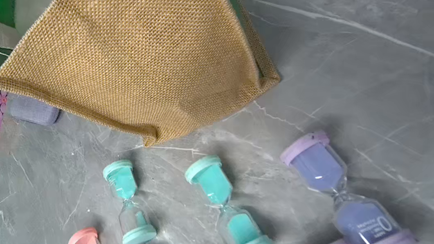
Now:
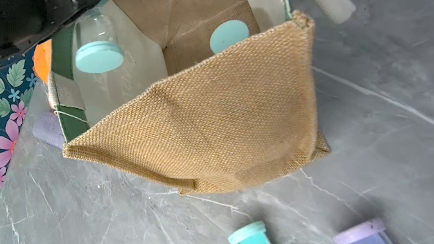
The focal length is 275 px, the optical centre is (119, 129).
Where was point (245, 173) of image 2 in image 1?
[190, 103]
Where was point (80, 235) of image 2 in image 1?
[57, 202]
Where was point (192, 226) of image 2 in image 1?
[157, 175]
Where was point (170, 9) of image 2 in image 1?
out of view
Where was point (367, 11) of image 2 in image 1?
out of view
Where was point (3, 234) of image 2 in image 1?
out of view
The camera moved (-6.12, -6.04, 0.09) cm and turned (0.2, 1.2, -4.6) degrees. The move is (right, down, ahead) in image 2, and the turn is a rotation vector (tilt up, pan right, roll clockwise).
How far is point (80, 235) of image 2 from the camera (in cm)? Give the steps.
Match in image 1: (57, 202)
Lens distortion: small, but non-square pixels can throw off triangulation
Depth ≈ 48.4 cm
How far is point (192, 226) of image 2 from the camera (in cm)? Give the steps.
Match in image 1: (157, 175)
Lens distortion: small, but non-square pixels can throw off triangulation
Depth ≈ 37.7 cm
